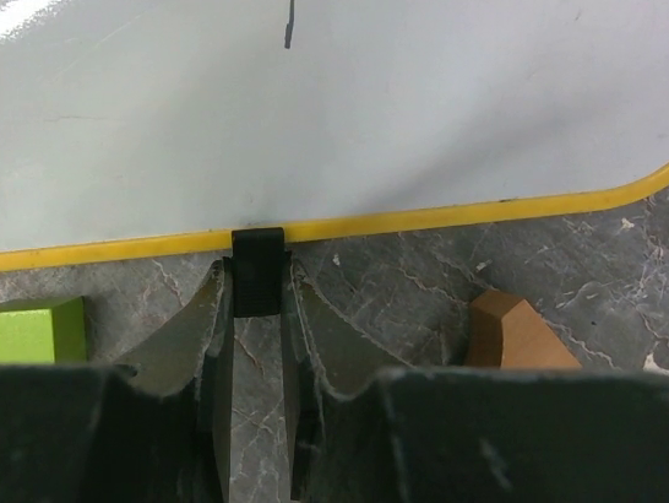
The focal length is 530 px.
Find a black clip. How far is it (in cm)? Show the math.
Pixel: (260, 252)
Opposite edges: (259, 228), (259, 315)
Apparent size = 315 - 228 = 87 px
Real size: about 2.5 cm
Distance = focal length * real size / apparent size = 530 * 2.5 / 87 = 15.2 cm
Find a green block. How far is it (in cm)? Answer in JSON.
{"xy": [25, 333], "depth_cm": 14.0}
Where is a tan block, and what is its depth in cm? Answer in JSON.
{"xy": [509, 333], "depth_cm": 14.1}
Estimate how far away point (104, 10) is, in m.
0.15
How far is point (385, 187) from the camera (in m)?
0.16
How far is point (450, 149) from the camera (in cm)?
16.0
